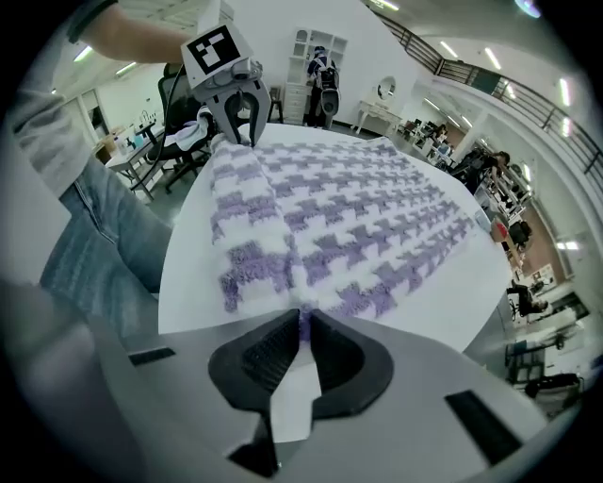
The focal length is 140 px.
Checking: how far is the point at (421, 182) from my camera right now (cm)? Its depth is about 29.6cm.
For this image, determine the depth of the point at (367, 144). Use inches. It's 13.5in away.
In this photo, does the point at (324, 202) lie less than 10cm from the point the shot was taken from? no
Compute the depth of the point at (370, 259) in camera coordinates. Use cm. It's 15.4cm away.
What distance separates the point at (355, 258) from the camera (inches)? Its depth is about 6.0in.
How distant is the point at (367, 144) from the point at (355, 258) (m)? It comes to 0.383m.
